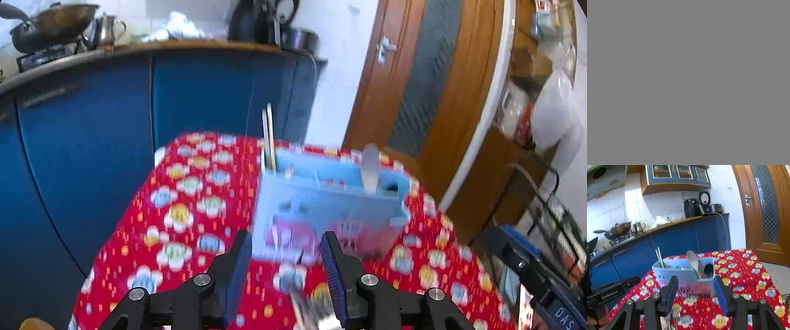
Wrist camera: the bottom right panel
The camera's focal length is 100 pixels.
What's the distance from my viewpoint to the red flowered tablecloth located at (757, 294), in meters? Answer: Approximately 0.193m.
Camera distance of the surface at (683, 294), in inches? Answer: About 10.6in from the camera.
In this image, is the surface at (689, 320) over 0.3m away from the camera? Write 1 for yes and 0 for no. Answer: 0
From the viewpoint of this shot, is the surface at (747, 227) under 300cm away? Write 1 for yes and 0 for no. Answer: 1
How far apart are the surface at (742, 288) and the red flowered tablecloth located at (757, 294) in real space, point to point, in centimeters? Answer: Looks like 6.2cm.
